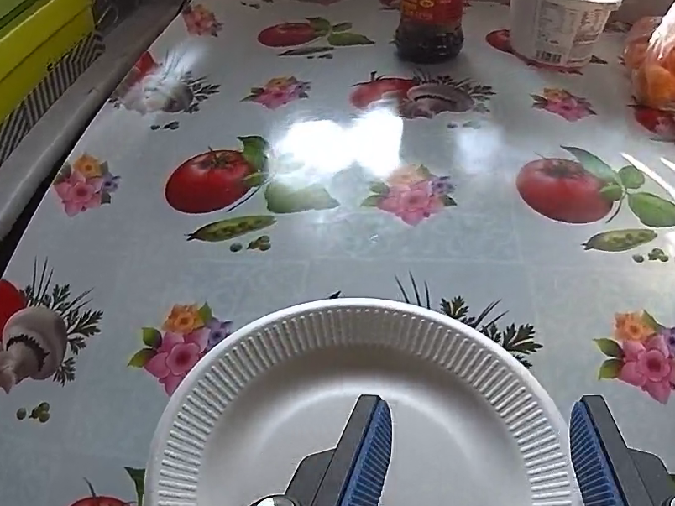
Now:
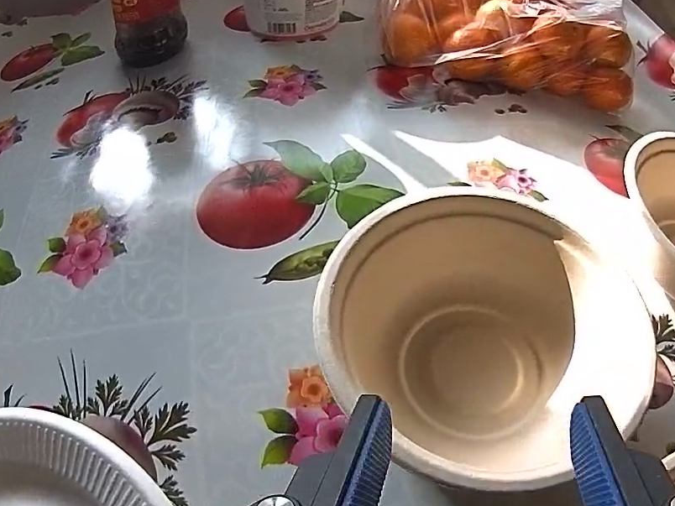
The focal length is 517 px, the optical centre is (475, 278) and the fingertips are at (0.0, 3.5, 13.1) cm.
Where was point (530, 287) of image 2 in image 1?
out of view
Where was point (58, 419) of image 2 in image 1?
[434, 314]
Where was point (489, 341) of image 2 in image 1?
out of view
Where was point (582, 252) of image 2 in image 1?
out of view
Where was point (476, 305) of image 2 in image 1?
out of view
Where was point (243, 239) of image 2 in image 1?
[560, 214]
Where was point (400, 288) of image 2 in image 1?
out of view
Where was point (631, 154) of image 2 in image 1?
out of view
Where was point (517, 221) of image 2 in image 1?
out of view
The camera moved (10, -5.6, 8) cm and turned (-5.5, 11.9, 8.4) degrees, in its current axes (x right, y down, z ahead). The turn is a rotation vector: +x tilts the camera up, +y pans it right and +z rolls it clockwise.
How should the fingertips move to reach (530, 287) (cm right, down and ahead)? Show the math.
Same point in image 1: out of view, so can't triangulate
Estimated depth ≈ 23.8 cm
Right of the camera = (x - centre x) · depth / focal length = (530 - 475) · 23.8 / 517 = 2.5 cm
Down from the camera = (y - centre y) · depth / focal length = (287 - 278) · 23.8 / 517 = 0.4 cm
Offset = (right, down, depth) - fingertips = (2.5, 0.4, 23.8) - (0.0, 3.5, 13.1) = (2.5, -3.1, 10.7) cm
Between the fingers? no
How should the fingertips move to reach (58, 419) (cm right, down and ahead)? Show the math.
Same point in image 1: (434, 314)
Lens distortion: too large to triangulate
Estimated depth ≈ 15.0 cm
Right of the camera ≈ -16.6 cm
Down from the camera ≈ 5.6 cm
Offset = (right, down, depth) - fingertips = (-16.6, 5.6, 15.0) - (0.0, 3.5, 13.1) = (-16.6, 2.1, 1.9) cm
Between the fingers? no
